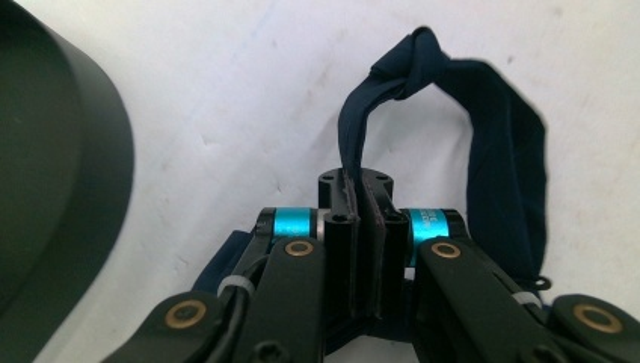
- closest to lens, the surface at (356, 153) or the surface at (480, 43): The surface at (356, 153)
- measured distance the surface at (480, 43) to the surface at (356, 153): 0.086 m
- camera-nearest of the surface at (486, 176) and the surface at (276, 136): The surface at (486, 176)
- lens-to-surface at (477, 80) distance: 0.108 m
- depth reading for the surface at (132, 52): 0.150 m
